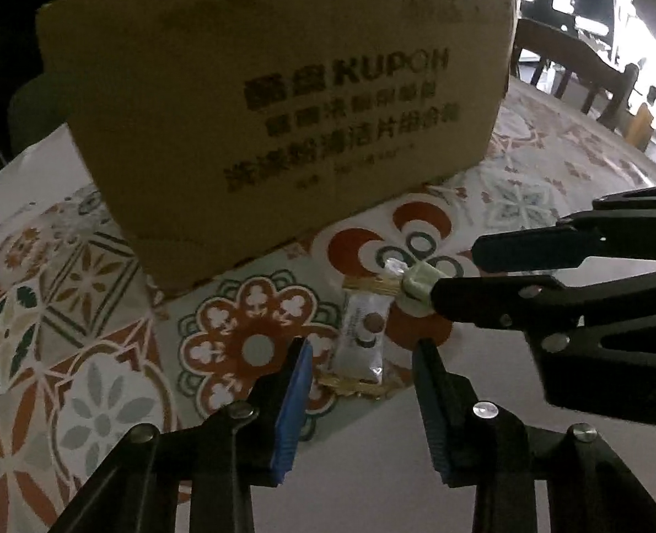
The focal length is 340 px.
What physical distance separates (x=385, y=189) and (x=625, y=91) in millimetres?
485

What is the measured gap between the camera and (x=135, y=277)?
0.587ft

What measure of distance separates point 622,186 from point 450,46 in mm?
210

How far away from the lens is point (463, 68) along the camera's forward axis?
0.145m

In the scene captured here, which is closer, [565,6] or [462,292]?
[462,292]

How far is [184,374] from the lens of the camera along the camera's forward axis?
0.140 m

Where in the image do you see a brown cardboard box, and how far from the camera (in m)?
(289,107), 0.124 m

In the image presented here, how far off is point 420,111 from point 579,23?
3.873 meters

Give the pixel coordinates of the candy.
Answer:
(415, 284)

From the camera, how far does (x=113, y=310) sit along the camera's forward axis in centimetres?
16.5

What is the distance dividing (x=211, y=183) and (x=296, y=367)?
8.2 centimetres

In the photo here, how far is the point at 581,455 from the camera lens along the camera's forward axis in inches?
1.89

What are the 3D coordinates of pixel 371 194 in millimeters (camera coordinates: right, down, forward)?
(24, -41, 187)

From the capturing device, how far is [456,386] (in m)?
0.083

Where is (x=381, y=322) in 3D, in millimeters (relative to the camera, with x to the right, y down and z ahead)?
(22, 24, 141)

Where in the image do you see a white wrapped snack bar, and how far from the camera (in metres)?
(362, 334), 0.136 metres

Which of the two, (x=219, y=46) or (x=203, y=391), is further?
(x=203, y=391)

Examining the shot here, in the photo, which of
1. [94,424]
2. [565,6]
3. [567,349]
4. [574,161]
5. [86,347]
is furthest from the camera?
[565,6]

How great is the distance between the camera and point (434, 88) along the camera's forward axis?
5.83 inches

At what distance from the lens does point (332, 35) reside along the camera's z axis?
0.107 metres
